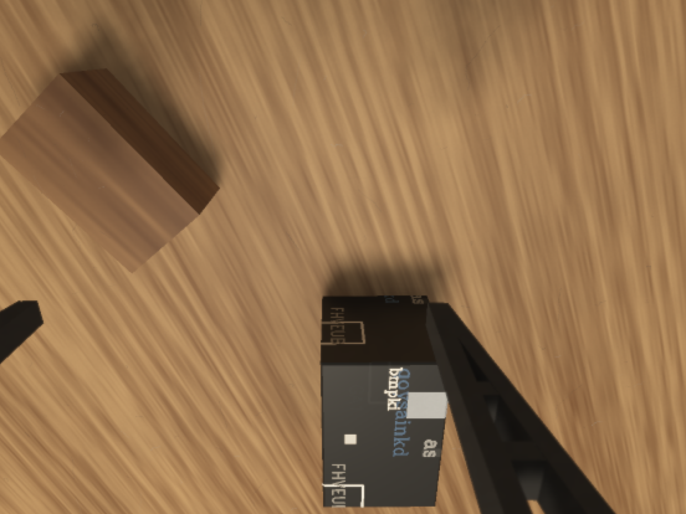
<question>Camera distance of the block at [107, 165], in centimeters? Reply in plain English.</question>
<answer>From the lens, the block at [107, 165] is about 14.9 centimeters away.</answer>
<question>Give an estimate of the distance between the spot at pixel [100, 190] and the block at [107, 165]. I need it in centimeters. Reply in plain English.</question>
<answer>The Euclidean distance from the spot at pixel [100, 190] to the block at [107, 165] measures 0.9 centimeters.</answer>
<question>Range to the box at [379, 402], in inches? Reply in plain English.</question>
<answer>Along the camera's viewing axis, the box at [379, 402] is 6.6 inches out.</answer>
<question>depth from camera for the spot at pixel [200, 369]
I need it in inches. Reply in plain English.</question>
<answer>From the viewpoint of this photo, the spot at pixel [200, 369] is 8.7 inches away.</answer>
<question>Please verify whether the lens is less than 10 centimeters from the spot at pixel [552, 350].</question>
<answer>no</answer>
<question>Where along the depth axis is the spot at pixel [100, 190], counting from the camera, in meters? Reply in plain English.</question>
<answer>Looking through the camera, the spot at pixel [100, 190] is about 0.152 meters away.</answer>
